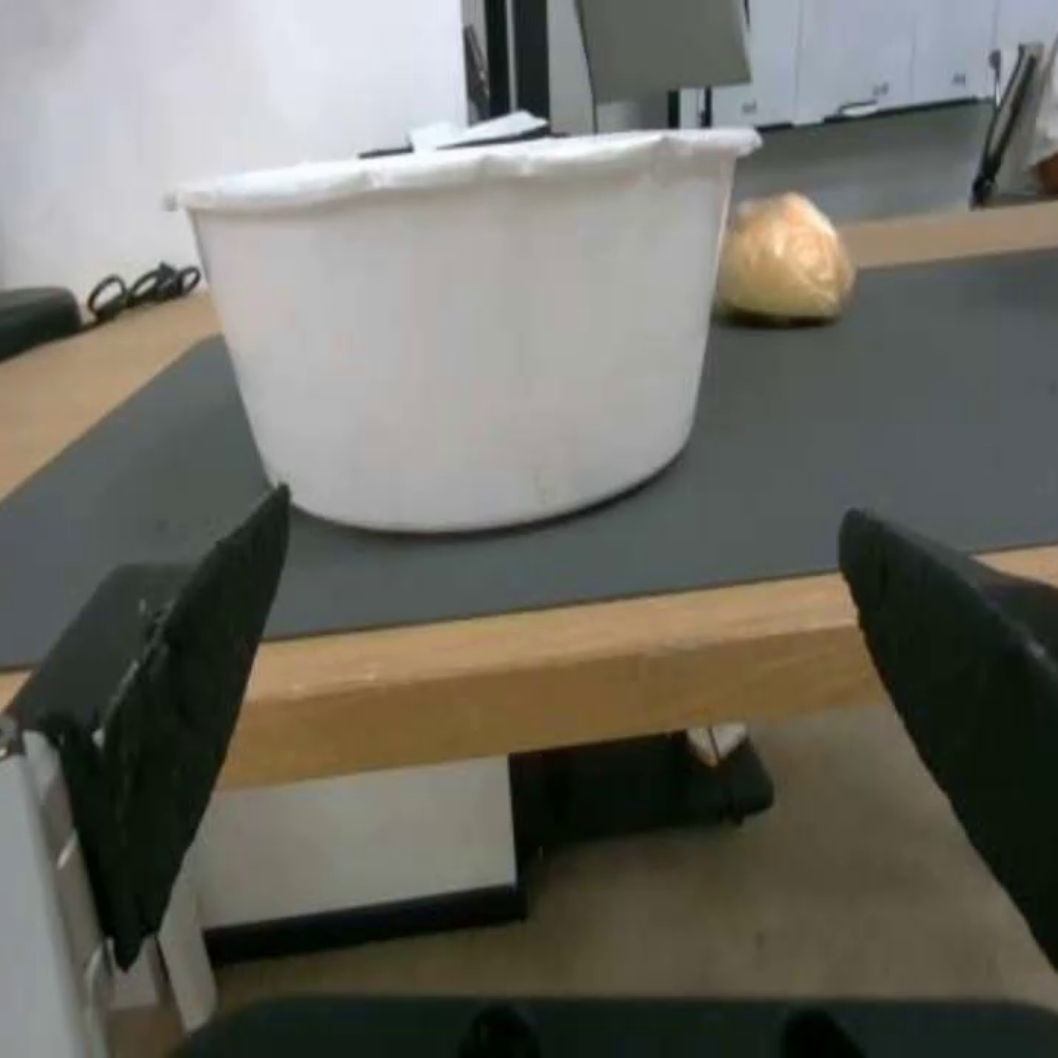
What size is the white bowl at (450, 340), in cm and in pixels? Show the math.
True size ≈ 17.5 cm
Opposite edges: (234, 363), (708, 313)
Size in the image = √((708 − 234)² + (363 − 313)²) = 477 px
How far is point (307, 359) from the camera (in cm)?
23.1
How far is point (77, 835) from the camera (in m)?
0.08
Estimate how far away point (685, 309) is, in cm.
25.1
